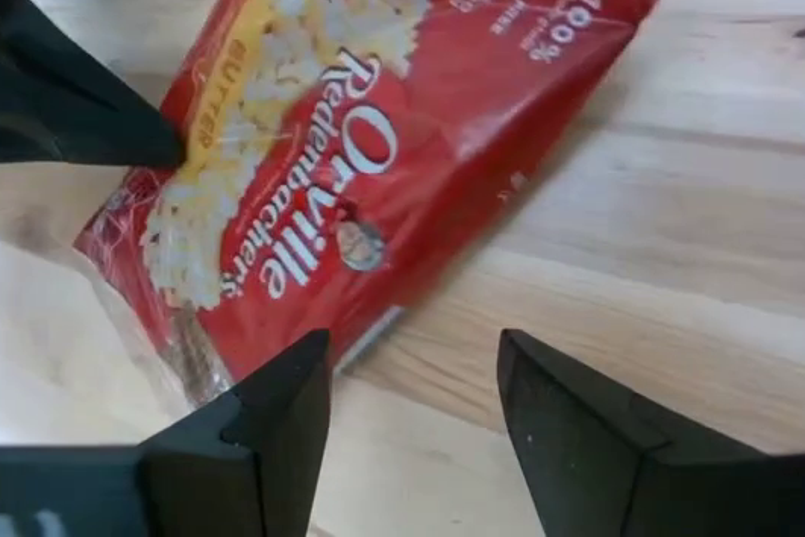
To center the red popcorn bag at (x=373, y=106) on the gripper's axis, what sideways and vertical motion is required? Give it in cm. 0.9 centimeters left, 5.0 centimeters up
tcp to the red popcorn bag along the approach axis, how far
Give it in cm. About 3.1 centimeters
